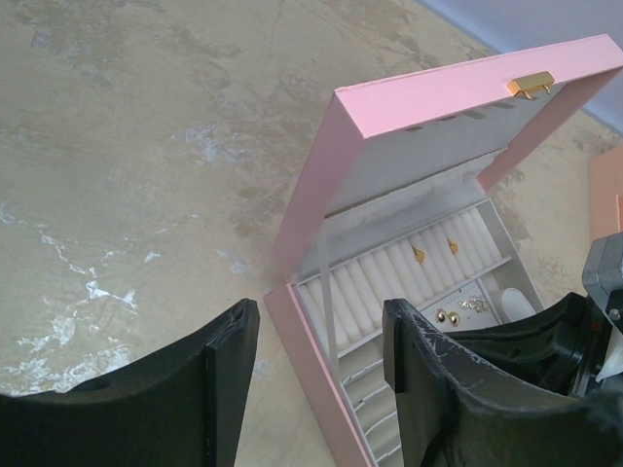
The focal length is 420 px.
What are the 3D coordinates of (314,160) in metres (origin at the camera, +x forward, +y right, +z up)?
(0.213, 0.002, 0.037)

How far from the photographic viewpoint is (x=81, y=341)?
0.33 m

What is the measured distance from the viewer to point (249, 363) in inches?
5.18

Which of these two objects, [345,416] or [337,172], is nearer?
[337,172]

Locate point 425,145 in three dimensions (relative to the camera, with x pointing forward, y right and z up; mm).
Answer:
(264, 74, 57)

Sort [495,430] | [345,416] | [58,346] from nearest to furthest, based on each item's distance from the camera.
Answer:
[495,430] < [345,416] < [58,346]

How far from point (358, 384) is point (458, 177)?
197 mm

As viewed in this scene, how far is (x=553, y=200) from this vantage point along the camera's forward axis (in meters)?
0.56

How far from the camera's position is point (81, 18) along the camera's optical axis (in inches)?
16.02

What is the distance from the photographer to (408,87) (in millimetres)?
189

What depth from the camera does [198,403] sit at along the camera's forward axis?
0.09 meters

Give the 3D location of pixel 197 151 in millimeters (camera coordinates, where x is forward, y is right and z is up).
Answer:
(406, -107, 78)

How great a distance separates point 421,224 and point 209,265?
0.632 feet

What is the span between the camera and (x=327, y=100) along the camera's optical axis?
1.555ft

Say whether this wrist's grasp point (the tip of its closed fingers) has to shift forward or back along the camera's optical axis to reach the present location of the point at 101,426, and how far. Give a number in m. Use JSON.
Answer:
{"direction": "back", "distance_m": 0.095}

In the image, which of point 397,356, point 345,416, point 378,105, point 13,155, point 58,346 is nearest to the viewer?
point 397,356

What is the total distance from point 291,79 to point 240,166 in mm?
126

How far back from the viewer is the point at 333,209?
28.1 cm

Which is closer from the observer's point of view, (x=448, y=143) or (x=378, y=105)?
(x=378, y=105)

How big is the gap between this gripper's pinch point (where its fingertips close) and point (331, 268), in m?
0.19

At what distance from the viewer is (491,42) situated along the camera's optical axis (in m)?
0.61

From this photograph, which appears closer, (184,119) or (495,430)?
(495,430)

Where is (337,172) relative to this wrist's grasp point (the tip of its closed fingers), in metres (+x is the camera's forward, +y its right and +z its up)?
(0.053, 0.007, 0.055)

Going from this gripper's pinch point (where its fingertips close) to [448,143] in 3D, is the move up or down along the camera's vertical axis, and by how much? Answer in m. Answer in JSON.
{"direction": "up", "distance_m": 0.088}

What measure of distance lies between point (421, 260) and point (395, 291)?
0.04 m

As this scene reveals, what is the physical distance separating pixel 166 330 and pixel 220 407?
0.898ft

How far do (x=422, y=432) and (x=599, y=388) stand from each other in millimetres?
210
